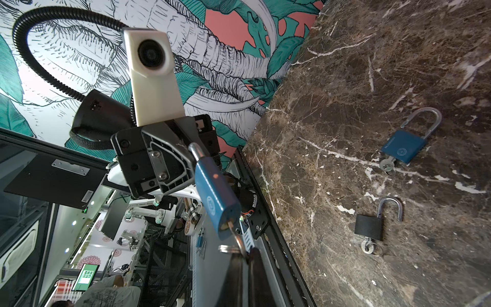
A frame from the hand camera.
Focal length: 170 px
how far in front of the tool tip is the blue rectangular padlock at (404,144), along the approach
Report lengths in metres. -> 0.158 metres
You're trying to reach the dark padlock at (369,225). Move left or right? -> Right
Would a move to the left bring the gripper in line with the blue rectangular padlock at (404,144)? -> No
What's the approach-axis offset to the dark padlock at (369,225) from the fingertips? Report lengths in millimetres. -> 115 millimetres
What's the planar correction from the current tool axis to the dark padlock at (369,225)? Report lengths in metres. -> Right by 0.181 metres, down by 0.101 metres
